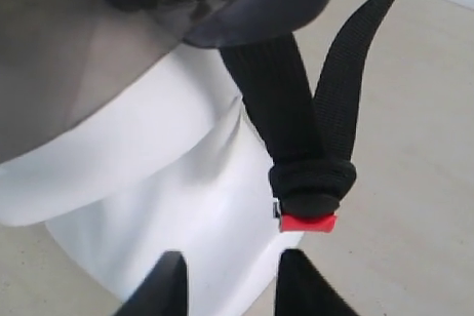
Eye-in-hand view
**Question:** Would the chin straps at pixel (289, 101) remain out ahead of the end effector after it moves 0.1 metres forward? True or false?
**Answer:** False.

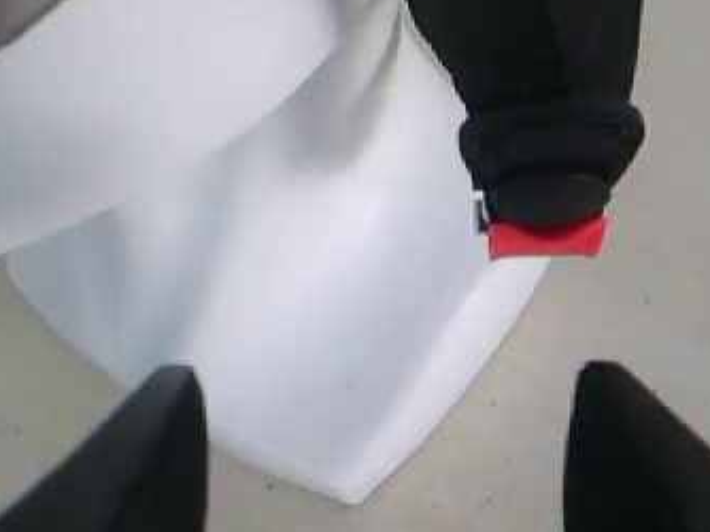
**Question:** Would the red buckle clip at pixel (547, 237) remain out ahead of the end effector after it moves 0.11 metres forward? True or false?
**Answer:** False.

